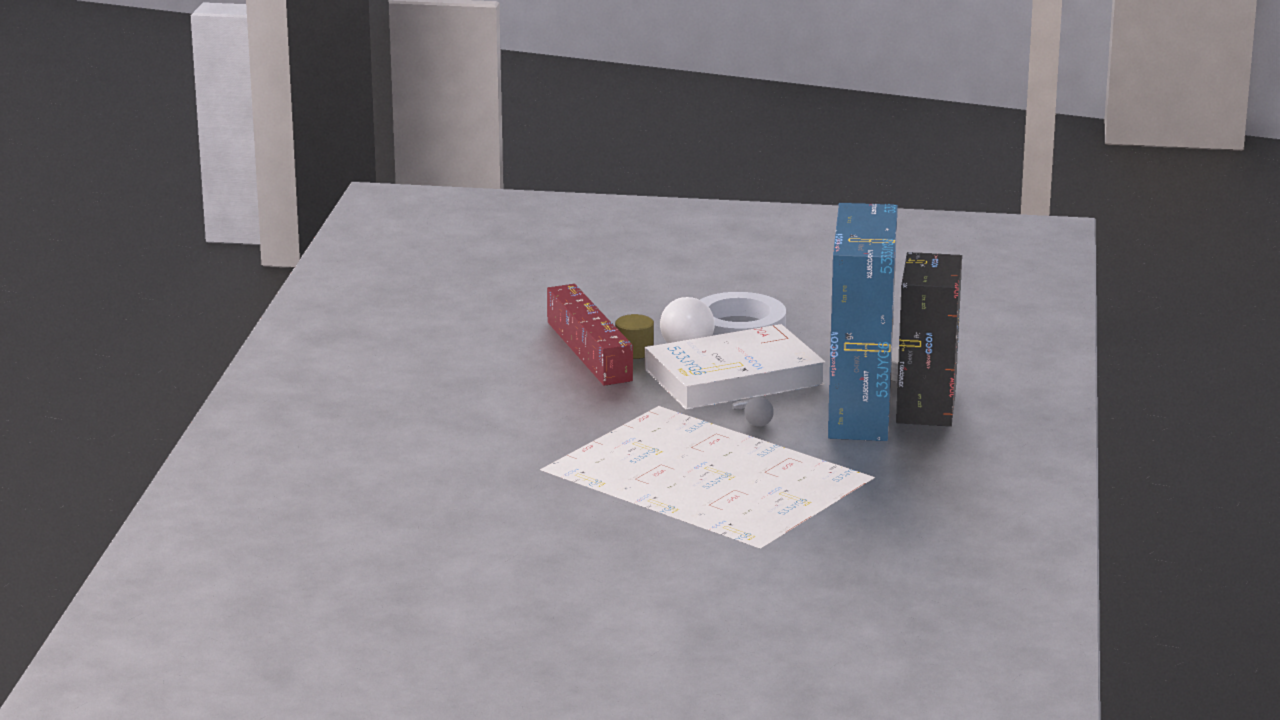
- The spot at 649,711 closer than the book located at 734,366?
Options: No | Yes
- Yes
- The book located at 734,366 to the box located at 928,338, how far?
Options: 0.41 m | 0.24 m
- 0.24 m
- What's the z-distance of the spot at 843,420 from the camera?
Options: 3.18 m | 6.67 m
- 3.18 m
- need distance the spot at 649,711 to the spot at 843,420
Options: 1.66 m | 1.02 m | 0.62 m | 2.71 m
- 0.62 m
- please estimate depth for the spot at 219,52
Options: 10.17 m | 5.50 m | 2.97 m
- 5.50 m
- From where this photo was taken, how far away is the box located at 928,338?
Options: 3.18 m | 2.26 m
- 3.18 m
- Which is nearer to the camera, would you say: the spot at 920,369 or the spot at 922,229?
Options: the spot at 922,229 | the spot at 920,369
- the spot at 920,369
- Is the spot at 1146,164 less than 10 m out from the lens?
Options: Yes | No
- Yes
